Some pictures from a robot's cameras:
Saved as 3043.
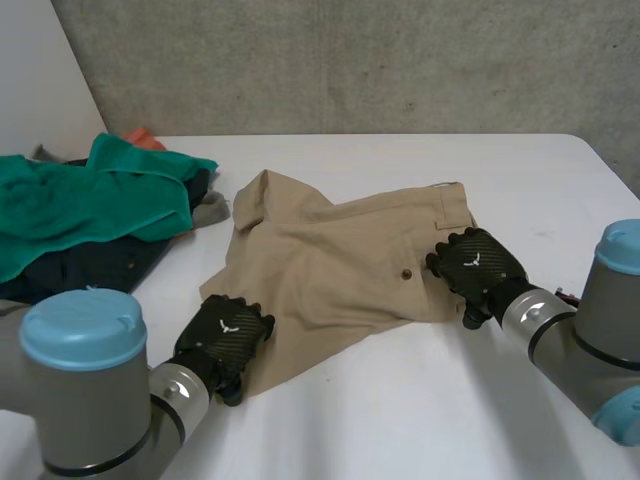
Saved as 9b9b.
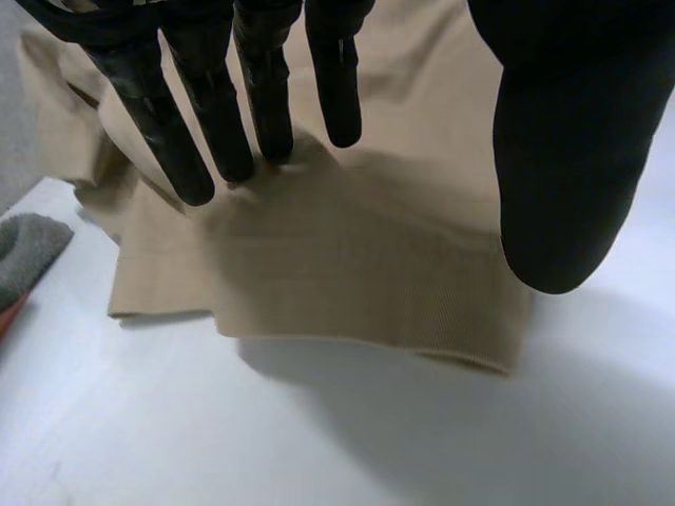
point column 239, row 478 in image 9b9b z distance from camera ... 14.7 cm
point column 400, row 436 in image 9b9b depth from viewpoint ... 14.2 cm
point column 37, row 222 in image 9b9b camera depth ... 33.8 cm
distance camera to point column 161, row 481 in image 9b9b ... 15.6 cm
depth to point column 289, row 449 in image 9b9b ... 14.9 cm
